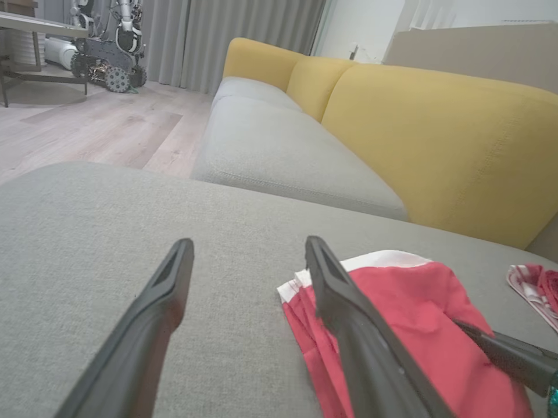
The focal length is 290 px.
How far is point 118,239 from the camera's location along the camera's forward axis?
0.282 meters

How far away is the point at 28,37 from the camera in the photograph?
2.223 m

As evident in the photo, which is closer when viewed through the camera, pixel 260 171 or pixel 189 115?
pixel 260 171

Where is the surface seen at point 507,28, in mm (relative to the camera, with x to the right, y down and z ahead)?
(777, -618, 1034)

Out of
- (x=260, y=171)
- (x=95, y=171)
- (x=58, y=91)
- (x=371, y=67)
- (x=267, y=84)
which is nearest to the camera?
(x=95, y=171)

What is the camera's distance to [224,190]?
47.1 cm

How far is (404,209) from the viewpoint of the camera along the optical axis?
78.8cm

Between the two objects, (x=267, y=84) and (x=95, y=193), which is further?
(x=267, y=84)

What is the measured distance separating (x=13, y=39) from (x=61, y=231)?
3.257 meters

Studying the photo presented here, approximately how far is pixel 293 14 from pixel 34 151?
3029 mm

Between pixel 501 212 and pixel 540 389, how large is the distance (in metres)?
0.638

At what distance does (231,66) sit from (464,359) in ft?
9.341

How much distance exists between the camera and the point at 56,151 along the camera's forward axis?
3.819 feet

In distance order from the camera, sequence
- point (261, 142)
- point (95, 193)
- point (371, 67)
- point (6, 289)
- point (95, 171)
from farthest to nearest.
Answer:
point (371, 67) > point (261, 142) > point (95, 171) > point (95, 193) > point (6, 289)

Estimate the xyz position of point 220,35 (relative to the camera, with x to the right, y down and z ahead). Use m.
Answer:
(-0.654, -1.932, 3.154)

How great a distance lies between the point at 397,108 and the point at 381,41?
1117 millimetres

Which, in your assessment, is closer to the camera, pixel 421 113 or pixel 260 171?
pixel 260 171

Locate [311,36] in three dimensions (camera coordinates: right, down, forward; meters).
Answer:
(0.362, -1.939, 3.299)

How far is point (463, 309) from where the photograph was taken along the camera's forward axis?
0.863ft

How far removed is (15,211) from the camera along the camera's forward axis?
0.285m

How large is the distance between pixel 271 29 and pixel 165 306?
372.9 cm

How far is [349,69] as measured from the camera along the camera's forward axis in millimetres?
1518

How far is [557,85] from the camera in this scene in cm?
84.4
